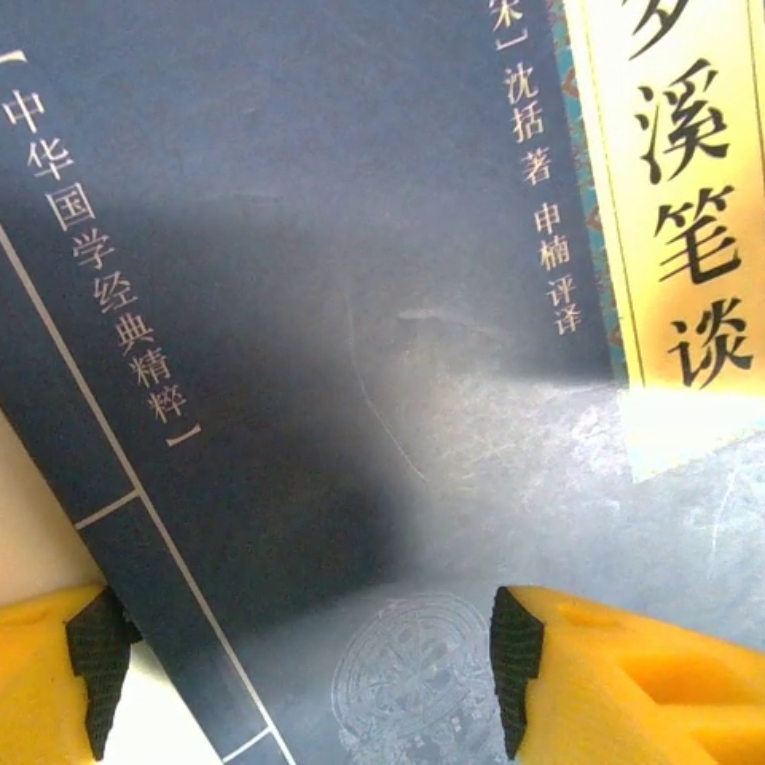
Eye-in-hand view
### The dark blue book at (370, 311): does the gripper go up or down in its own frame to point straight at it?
It's up in the gripper's frame.

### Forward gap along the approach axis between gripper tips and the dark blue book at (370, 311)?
0.013 m along the approach axis.

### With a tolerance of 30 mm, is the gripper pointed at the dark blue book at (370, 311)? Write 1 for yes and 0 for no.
0

